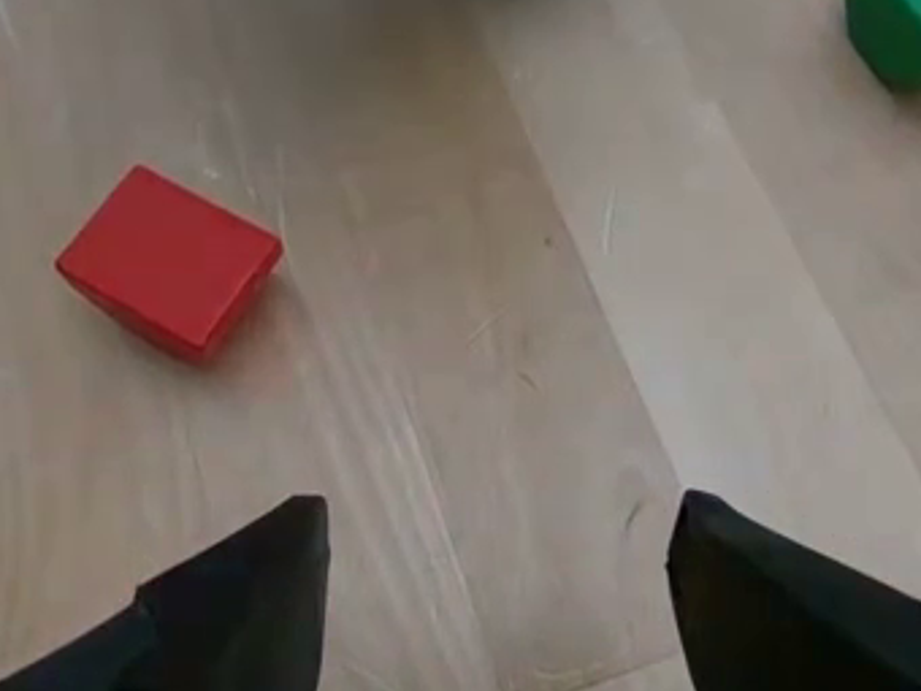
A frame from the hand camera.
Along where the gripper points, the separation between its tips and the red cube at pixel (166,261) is 8.3 cm.
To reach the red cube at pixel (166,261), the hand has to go left.
